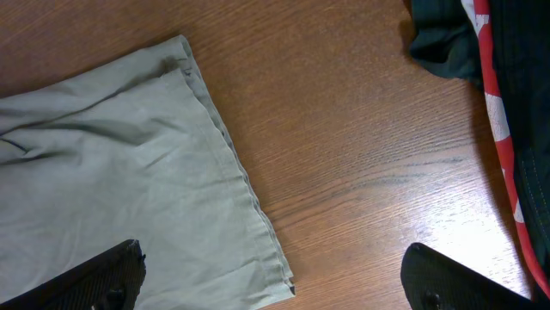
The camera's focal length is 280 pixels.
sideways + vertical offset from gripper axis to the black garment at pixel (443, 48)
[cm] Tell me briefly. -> Roughly 13.7 centimetres right and 5.6 centimetres up.
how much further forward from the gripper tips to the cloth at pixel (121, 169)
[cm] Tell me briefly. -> 17.8 centimetres ahead.
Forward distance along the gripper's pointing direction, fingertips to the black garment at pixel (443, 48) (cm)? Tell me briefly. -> Estimated 16.8 centimetres.
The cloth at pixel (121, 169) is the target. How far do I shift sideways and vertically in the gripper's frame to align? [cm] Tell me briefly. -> The gripper should go 15.5 centimetres left and 6.0 centimetres down.
